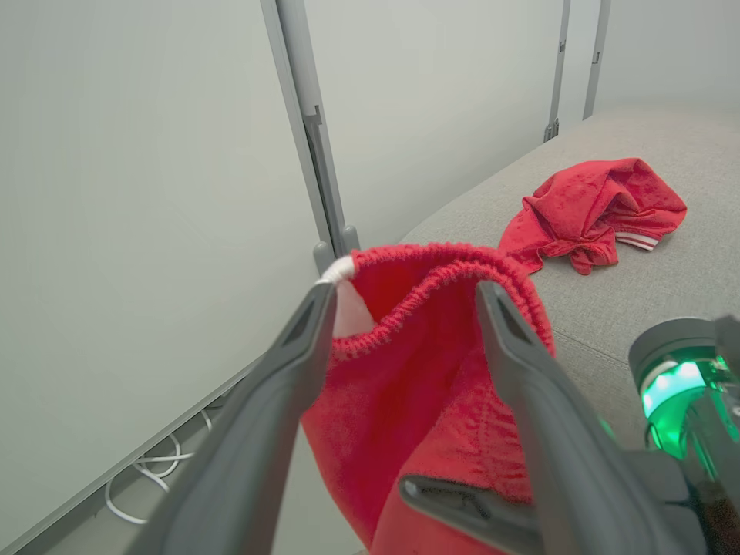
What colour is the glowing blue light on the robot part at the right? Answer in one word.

Green

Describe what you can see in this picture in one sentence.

Dark gripper fingers hold open a piece of red fabric, with another crumpled red cloth on a grey surface, pale panels behind and a robot part with a lit ring at the right.

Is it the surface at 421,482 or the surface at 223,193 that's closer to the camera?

the surface at 421,482

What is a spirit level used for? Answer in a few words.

Checking that surfaces are level

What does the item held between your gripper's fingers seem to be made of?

It seems to be made of soft fabric with a stretchy, gathered edge.

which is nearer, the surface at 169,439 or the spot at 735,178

the spot at 735,178

